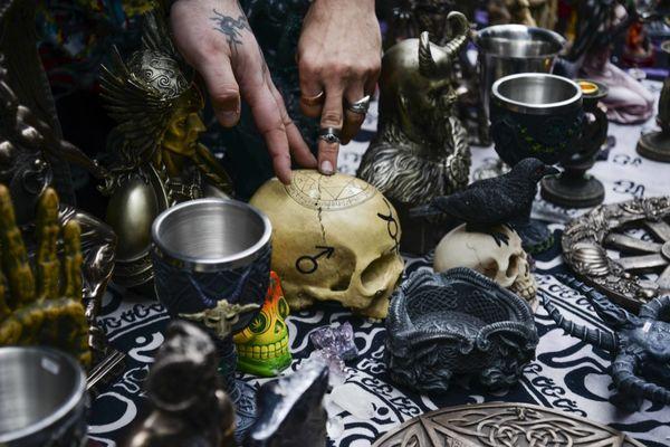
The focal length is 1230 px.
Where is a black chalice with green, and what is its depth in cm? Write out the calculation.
Location: (535, 131)
Opposite edges: (533, 251), (537, 73)
Size in pixels = √((537 - 533)² + (251 - 73)²) = 178 px
Physical size ≈ 17.2 cm
Distance from the camera = focal length × physical size / size in pixels = 1230 × 17.2 / 178 = 118.9 cm
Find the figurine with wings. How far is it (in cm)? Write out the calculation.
Location: (152, 145)
Opposite edges: (145, 282), (159, 11)
Size in pixels = √((159 - 145)² + (282 - 11)²) = 271 px
Physical size ≈ 24.2 cm
Distance from the camera = focal length × physical size / size in pixels = 1230 × 24.2 / 271 = 109.8 cm
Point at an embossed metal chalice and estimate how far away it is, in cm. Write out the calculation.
Location: (214, 276)
Opposite edges: (199, 200), (243, 430)
Size in pixels = √((243 - 199)² + (430 - 200)²) = 234 px
Physical size ≈ 17.5 cm
Distance from the camera = focal length × physical size / size in pixels = 1230 × 17.5 / 234 = 92.0 cm
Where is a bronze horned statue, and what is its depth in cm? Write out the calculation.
Location: (420, 124)
Opposite edges: (407, 227), (451, 12)
Size in pixels = √((451 - 407)² + (227 - 12)²) = 219 px
Physical size ≈ 21.5 cm
Distance from the camera = focal length × physical size / size in pixels = 1230 × 21.5 / 219 = 120.8 cm
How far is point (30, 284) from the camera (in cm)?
84.4
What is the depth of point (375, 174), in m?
1.197
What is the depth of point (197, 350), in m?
0.742
